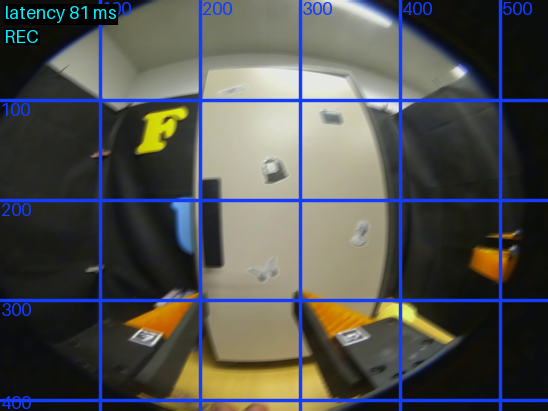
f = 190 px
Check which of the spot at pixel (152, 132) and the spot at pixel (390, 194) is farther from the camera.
The spot at pixel (152, 132)
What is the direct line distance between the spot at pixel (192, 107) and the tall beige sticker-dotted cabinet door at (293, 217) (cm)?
96.8 centimeters
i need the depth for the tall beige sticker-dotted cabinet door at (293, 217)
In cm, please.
31.9 centimeters
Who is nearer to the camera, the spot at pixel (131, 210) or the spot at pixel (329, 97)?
The spot at pixel (329, 97)
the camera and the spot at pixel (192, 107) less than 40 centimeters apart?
No
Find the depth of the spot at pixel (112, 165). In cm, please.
71.1 centimeters
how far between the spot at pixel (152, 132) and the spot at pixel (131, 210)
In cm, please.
50.3 centimeters
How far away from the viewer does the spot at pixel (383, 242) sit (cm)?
32.3 centimeters
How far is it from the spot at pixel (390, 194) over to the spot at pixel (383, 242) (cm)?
11.1 centimeters
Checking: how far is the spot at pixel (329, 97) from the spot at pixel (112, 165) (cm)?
110.5 centimeters
